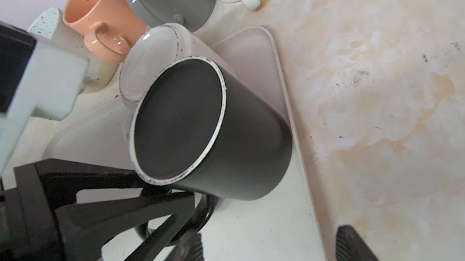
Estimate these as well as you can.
**Question:** If a divider were set up midway between the orange mug at (99, 16) and the glossy black ceramic mug at (209, 136), which compartment would the glossy black ceramic mug at (209, 136) end up in, from the camera's view: left or right?
**Answer:** right

**Question:** After a horizontal mirror of the image, is the orange mug at (99, 16) found to the left or right of the glossy black ceramic mug at (209, 136)?
**Answer:** right

**Question:** In a top-to-bottom list of what's in the photo, would the glossy black ceramic mug at (209, 136) be placed ahead of the orange mug at (99, 16)?
**Answer:** no

**Question:** If the gripper traveled in a straight line from the camera to each object, which trip would be longer, the glossy black ceramic mug at (209, 136) or the orange mug at (99, 16)?
**Answer:** the orange mug

